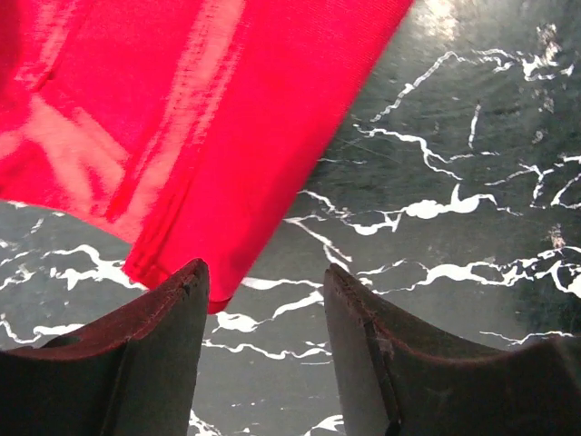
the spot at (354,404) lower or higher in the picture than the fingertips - Lower.
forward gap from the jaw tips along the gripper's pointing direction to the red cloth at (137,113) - 6 cm.
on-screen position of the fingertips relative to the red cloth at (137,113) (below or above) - Below.
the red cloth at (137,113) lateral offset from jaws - Left: 5 cm.
